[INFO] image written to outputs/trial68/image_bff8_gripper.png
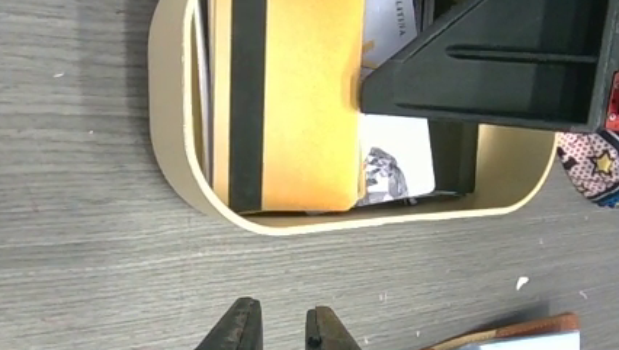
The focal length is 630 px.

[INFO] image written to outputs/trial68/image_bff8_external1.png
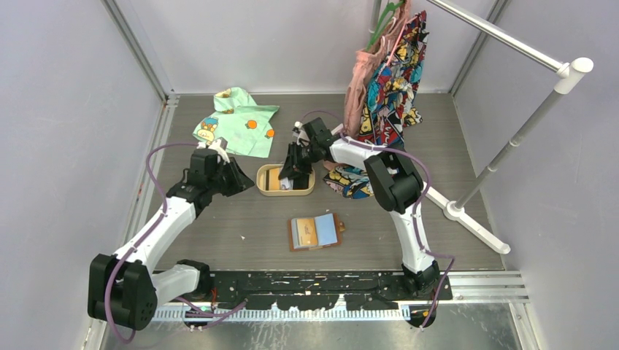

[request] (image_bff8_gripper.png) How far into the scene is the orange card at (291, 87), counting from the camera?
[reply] roughly 0.24 m
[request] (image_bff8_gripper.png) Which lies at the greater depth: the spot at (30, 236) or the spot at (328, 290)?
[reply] the spot at (328, 290)
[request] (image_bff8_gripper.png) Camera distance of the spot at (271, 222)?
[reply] roughly 0.23 m
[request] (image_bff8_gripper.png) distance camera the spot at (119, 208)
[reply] roughly 0.23 m
